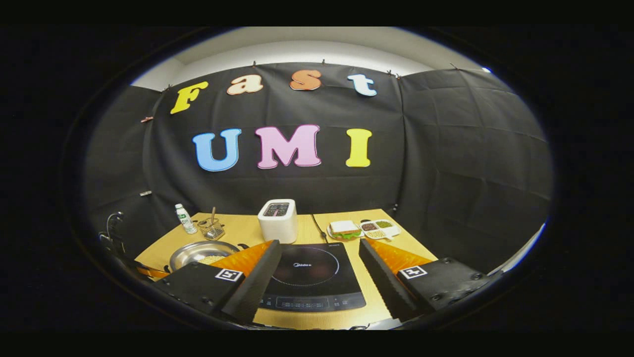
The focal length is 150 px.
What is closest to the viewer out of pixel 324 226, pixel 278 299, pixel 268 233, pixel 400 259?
pixel 400 259

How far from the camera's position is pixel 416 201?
2.762 feet

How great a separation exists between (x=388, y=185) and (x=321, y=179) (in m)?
0.47

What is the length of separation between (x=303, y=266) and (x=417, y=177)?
0.89m

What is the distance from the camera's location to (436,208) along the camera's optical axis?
27.41 inches

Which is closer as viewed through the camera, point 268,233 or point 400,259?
point 400,259

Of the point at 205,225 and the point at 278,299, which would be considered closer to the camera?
the point at 278,299

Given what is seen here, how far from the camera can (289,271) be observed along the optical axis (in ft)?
1.13

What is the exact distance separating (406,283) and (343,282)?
0.32m

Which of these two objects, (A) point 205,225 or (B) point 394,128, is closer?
(A) point 205,225

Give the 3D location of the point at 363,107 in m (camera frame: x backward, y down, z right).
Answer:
(-0.748, -0.575, 0.285)

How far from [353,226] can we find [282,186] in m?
0.50

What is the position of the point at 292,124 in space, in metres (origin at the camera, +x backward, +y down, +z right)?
(-0.749, -0.416, -0.136)

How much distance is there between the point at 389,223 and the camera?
62.9cm

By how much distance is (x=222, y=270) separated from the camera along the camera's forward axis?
0.214 feet

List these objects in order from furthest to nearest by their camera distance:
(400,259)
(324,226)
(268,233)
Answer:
1. (324,226)
2. (268,233)
3. (400,259)

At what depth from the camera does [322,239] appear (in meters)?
0.58

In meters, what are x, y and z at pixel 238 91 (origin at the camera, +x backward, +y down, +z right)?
(-0.616, -0.706, -0.497)

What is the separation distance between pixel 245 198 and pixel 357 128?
0.84 meters

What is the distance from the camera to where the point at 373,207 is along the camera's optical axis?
0.98 metres

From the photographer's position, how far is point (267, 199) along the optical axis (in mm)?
888

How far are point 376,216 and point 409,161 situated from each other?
49.8cm

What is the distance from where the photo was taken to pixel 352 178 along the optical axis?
89.8 centimetres
